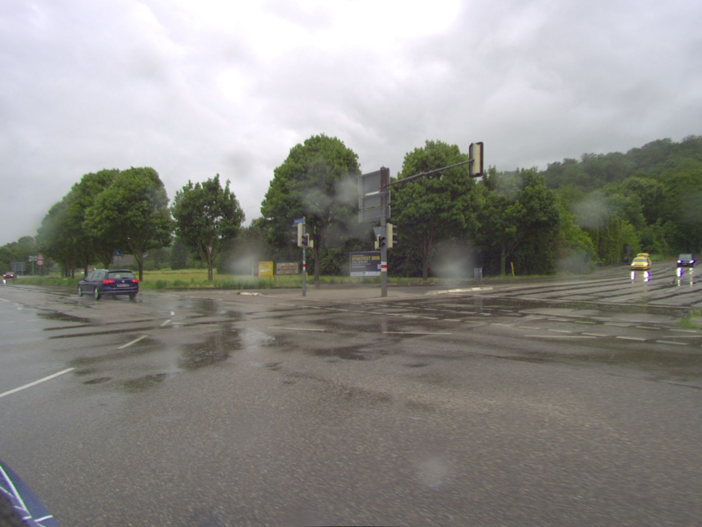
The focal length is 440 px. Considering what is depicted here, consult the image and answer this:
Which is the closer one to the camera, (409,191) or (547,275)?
(409,191)

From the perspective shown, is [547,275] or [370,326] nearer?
[370,326]

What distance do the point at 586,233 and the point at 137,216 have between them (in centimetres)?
4799

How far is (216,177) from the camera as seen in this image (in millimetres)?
37360

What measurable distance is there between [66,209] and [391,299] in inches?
2030

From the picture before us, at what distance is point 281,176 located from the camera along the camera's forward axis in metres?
35.4

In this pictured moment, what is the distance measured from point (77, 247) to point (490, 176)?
51337mm

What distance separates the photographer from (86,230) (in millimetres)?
41183

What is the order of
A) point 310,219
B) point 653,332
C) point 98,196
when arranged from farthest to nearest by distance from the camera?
point 98,196, point 310,219, point 653,332

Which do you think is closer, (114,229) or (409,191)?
(409,191)

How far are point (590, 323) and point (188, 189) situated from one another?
35131 millimetres

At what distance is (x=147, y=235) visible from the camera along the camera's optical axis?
50.3 metres

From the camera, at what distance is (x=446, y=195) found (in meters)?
33.6

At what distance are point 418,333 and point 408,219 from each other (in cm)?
2524

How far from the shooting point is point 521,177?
138 ft

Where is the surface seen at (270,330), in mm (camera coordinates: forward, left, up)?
(10426, 1915, -1533)

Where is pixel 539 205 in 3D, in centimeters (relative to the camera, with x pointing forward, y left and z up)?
(3895, -1683, 502)

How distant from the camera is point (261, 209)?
37.0 m

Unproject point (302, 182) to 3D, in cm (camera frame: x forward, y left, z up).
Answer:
(3478, 380, 630)

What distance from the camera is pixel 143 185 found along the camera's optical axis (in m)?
40.9

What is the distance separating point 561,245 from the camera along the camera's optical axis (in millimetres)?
44463

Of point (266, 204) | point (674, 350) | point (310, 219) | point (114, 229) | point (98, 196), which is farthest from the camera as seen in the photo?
point (98, 196)

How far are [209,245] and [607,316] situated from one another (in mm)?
33218
